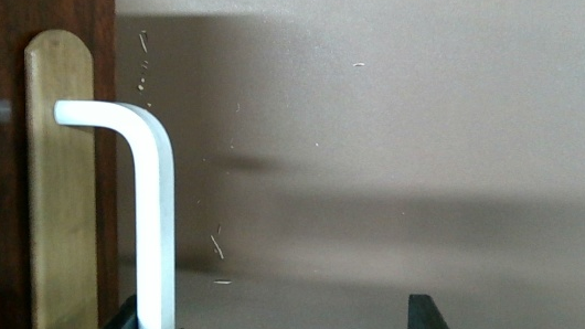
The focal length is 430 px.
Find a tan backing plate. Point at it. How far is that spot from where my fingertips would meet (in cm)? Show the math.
Where the fingertips would meet: at (283, 304), depth ≈ 16.4 cm
Tan backing plate: at (57, 60), depth ≈ 13.8 cm
Forward = object depth - fingertip depth = 13.8 - 16.4 = -2.6 cm
Right of the fingertips ≈ -7.2 cm
Down from the fingertips ≈ -8.9 cm
Distance = √(forward² + right² + down²) = √((-2.6)² + (-7.2)² + (-8.9)²) = 11.7 cm
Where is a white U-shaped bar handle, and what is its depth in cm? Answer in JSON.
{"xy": [146, 135], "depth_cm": 12.7}
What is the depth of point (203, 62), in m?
0.271
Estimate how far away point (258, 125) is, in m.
0.271
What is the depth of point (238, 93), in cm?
27.1
